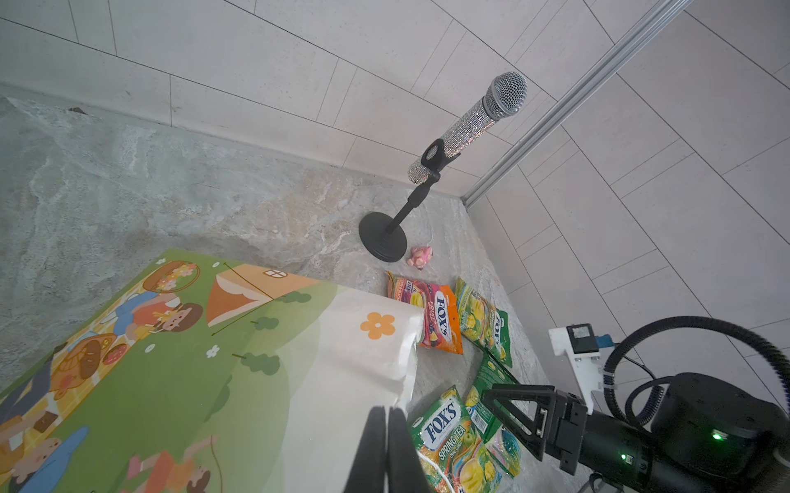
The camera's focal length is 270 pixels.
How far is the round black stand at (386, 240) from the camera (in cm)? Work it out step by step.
Physical span ≈ 11.3 cm
Opposite edges: (363, 217), (402, 256)
Apparent span = sqrt((402 - 363)^2 + (256 - 217)^2) = 55 px
Distance = focal length * physical span / apparent span = 270 * 11.3 / 55 = 55.5 cm
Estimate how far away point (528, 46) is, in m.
0.549
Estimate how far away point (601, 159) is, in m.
0.641
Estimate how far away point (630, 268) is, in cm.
60.0
